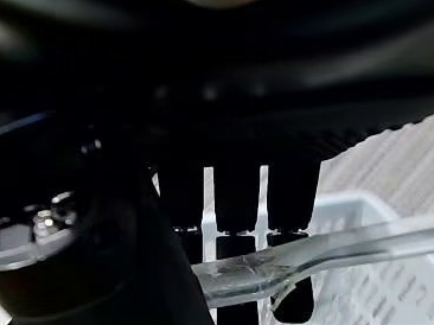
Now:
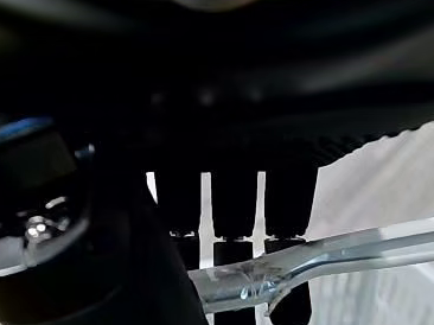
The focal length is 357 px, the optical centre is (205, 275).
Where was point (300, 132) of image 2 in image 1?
on the gripper
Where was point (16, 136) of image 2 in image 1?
on the gripper
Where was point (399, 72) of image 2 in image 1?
on the gripper
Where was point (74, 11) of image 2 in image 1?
on the gripper
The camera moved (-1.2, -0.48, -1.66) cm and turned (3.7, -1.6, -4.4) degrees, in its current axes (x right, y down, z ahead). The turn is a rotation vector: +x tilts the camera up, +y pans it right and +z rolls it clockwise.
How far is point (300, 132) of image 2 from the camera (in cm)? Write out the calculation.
Match in image 1: it moves with the camera, so can't triangulate
Depth ≈ 6.4 cm
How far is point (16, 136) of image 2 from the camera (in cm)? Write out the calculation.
Match in image 1: it moves with the camera, so can't triangulate
Depth ≈ 5.1 cm
